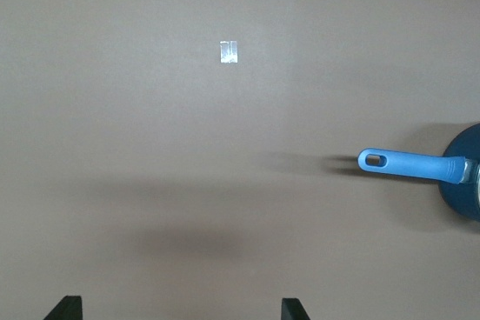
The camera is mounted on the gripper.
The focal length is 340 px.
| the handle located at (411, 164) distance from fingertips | 410 millimetres |
